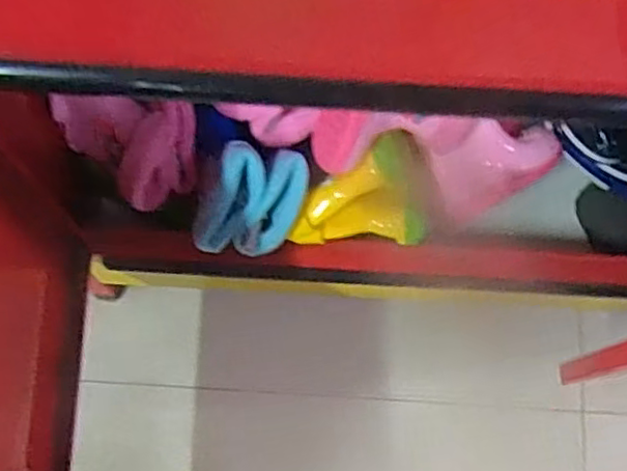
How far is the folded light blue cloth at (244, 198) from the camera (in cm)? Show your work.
Endpoints: (199, 198), (305, 198)
Real span ≈ 11.7 cm
Apparent span = 305 − 199 = 106 px
Focal length ≈ 680 px
Distance from the camera = focal length × real span ÷ apparent span = 680 × 11.7 ÷ 106 = 75.1 cm
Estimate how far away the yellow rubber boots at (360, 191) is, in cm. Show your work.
Endpoints: (291, 231), (428, 231)
Real span ≈ 15.6 cm
Apparent span = 428 − 291 = 137 px
Distance from the camera = focal length × real span ÷ apparent span = 680 × 15.6 ÷ 137 = 77.4 cm
